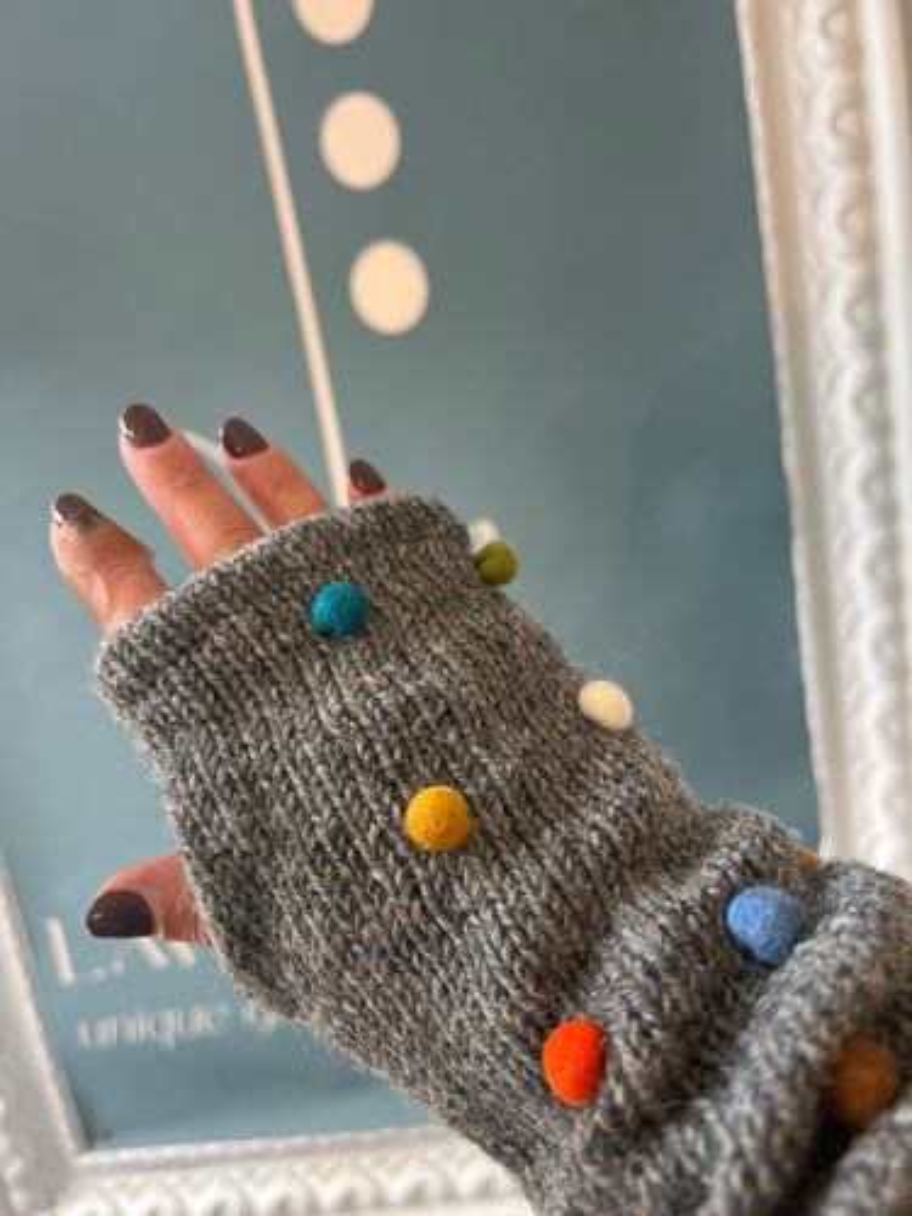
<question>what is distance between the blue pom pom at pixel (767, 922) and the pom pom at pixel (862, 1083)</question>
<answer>0.032 m</answer>
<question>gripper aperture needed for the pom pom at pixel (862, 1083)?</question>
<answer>0.015 m</answer>
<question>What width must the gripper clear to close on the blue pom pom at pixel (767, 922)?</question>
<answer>0.014 m</answer>
